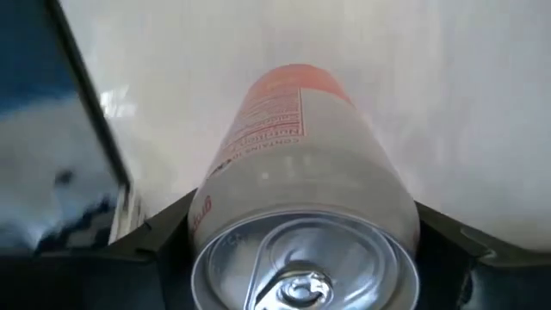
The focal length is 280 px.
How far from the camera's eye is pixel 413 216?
2.93 inches

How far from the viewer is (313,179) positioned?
0.225 ft

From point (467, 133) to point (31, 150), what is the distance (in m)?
0.398

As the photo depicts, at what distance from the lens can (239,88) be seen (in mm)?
223

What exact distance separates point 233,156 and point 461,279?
65mm

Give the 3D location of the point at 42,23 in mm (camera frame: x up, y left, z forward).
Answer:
(106, 188, 225)

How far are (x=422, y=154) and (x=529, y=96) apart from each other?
0.259 feet

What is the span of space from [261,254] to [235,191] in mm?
18

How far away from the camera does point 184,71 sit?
22.4 centimetres

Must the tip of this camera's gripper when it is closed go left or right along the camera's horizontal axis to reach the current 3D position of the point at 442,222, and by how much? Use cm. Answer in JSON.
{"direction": "right", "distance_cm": 3.5}

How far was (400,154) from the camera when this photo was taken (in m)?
0.226

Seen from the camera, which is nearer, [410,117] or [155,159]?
[410,117]

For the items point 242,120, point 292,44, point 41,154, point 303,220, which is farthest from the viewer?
point 41,154

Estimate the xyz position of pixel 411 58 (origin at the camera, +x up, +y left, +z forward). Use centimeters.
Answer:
(6.8, -9.6, 19.7)

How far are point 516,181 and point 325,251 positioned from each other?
0.233 metres

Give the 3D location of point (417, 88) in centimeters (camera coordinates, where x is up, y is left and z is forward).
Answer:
(4.8, -10.4, 20.4)

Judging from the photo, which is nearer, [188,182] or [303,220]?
[303,220]

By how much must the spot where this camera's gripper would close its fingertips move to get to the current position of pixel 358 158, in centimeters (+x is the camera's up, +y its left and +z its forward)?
(1.7, -1.3, -3.2)

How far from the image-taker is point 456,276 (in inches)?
2.55

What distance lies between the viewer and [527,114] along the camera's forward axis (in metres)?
0.200

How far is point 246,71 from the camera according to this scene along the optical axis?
0.712 ft

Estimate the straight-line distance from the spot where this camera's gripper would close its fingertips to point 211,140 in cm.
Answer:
15.5

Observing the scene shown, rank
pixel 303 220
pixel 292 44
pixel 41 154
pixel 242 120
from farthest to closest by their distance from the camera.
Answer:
pixel 41 154 → pixel 292 44 → pixel 242 120 → pixel 303 220

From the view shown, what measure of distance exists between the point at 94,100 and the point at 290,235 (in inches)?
9.84

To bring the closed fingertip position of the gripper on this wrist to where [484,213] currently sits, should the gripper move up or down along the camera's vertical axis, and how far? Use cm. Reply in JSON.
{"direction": "down", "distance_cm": 3.3}

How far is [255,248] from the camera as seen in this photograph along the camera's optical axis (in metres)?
0.073

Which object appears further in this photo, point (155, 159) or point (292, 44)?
point (155, 159)
